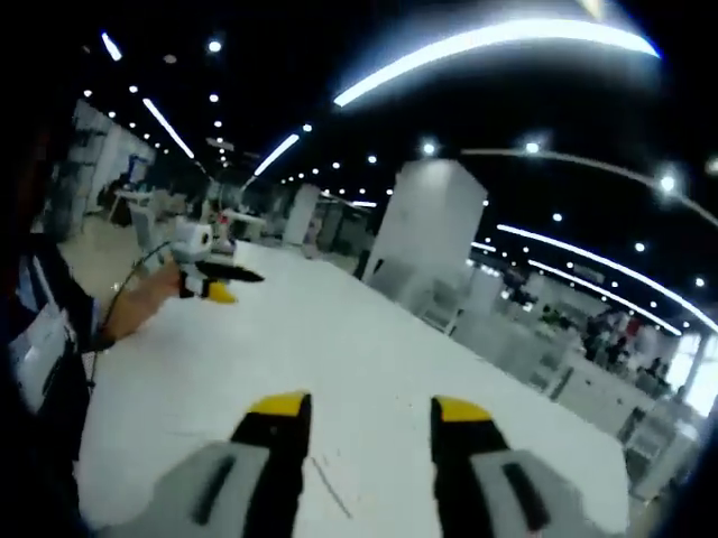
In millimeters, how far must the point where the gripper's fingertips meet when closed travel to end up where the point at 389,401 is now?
361

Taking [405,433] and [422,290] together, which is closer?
[405,433]

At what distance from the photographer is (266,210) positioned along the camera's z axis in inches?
206.90

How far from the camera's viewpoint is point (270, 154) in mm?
4108

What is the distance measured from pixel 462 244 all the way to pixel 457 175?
919mm

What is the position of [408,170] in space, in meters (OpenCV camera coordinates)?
(0.589, -1.573, 2.955)

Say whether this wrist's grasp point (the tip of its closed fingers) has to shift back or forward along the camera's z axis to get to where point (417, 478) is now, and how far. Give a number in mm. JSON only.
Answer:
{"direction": "forward", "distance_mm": 128}

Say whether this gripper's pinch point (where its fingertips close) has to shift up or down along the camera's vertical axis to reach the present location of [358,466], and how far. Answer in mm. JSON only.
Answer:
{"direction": "down", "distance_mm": 200}

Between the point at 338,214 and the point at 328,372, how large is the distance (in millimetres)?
4934

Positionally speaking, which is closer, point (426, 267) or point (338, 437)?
point (338, 437)

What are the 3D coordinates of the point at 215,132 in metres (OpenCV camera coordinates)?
(-3.053, -3.102, 3.335)

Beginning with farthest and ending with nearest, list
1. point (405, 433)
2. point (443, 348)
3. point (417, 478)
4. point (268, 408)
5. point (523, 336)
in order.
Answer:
1. point (523, 336)
2. point (443, 348)
3. point (405, 433)
4. point (417, 478)
5. point (268, 408)

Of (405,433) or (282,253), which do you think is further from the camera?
(282,253)

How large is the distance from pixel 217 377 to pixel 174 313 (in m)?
0.25

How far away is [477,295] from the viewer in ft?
8.00

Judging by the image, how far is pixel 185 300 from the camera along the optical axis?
1.664 feet

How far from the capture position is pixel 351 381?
46.9cm

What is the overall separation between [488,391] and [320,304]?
0.65 m

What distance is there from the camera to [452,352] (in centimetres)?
80.6

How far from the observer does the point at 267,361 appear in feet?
1.43

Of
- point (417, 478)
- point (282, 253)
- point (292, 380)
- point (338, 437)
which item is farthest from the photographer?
point (282, 253)

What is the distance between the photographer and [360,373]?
0.51 m

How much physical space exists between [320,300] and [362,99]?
255.5cm

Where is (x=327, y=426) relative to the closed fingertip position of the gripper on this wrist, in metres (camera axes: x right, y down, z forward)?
(-0.073, 0.170, 0.197)

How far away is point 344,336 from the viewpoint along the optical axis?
0.68 m

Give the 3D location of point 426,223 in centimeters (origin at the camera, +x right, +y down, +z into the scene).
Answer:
(70.6, -71.5, 262.9)

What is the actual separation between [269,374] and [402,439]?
0.27 metres
